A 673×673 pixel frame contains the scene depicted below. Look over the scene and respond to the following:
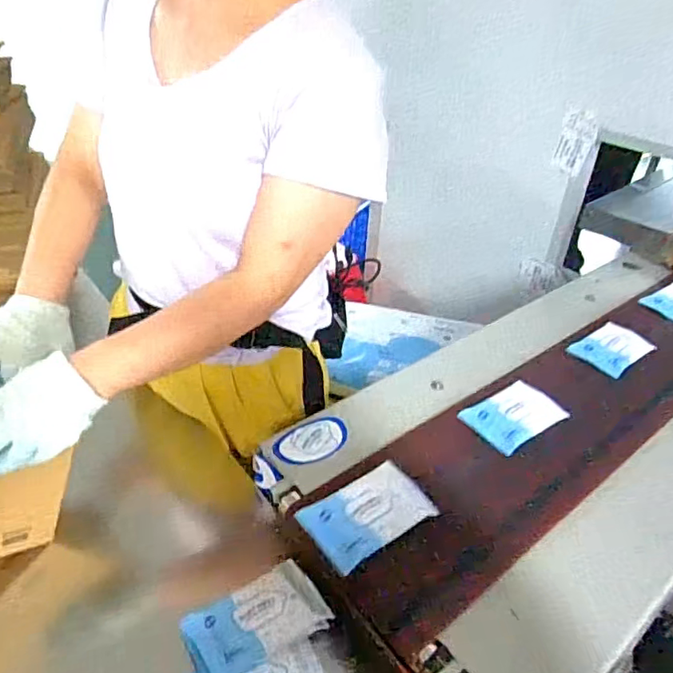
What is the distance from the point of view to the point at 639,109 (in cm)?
146.3

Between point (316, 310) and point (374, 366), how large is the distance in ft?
1.899

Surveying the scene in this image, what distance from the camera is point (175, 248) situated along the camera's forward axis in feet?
2.312

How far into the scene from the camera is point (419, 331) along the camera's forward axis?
152.3 centimetres

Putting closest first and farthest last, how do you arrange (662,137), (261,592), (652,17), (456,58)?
1. (261,592)
2. (652,17)
3. (662,137)
4. (456,58)

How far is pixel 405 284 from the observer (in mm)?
2242

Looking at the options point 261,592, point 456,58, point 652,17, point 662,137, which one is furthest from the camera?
point 456,58

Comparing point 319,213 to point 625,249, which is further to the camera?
point 625,249

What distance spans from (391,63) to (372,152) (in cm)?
152.7

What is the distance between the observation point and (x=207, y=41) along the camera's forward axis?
650mm

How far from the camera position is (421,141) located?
203.3 cm

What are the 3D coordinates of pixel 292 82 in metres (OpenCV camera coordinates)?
(-0.048, -0.281, 0.614)

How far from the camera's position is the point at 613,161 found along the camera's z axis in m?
1.648

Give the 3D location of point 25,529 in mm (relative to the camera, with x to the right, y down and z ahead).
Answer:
(-359, 223, 640)

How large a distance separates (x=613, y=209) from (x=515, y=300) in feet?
1.319

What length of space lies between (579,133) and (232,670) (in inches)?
61.29

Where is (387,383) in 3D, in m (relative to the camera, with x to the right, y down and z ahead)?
(0.083, 0.076, 0.905)

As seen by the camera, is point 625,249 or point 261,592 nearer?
point 261,592

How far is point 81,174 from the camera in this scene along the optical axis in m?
0.789

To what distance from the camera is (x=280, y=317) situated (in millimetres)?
743

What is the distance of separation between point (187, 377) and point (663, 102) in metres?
1.342

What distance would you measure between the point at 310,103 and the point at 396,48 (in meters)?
1.560

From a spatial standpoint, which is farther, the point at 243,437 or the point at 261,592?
the point at 243,437
